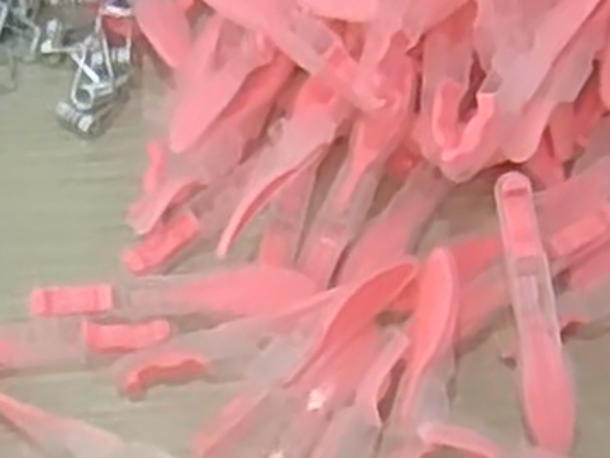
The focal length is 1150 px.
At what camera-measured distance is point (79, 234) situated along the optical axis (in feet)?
1.134

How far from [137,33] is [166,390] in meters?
0.118

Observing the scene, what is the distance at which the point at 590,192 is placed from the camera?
338 mm

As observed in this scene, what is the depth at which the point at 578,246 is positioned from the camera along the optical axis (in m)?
0.332

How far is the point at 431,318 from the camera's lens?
12.43 inches

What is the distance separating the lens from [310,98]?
1.147 feet

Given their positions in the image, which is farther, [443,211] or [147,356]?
[443,211]

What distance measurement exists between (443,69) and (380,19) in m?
0.025

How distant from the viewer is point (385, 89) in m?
0.337

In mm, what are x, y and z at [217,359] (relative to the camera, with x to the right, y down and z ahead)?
(-24, 36, 317)

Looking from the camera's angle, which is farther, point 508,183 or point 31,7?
point 31,7

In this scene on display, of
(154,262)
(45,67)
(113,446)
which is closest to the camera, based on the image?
(113,446)

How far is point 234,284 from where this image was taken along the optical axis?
32.6 centimetres

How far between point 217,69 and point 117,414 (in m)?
0.108

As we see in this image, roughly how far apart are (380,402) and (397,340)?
0.018 meters

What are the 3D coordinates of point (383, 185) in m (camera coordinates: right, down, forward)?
(0.024, -0.013, 0.348)

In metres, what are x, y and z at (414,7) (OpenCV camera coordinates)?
(0.032, -0.065, 0.337)

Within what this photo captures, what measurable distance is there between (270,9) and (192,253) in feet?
0.254

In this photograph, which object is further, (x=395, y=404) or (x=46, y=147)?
(x=46, y=147)

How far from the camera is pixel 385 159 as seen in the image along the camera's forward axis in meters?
0.341

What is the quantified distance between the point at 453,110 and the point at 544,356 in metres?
0.077

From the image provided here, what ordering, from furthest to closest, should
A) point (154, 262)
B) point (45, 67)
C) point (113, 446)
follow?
point (45, 67) > point (154, 262) > point (113, 446)

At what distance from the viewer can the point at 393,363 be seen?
0.313 meters
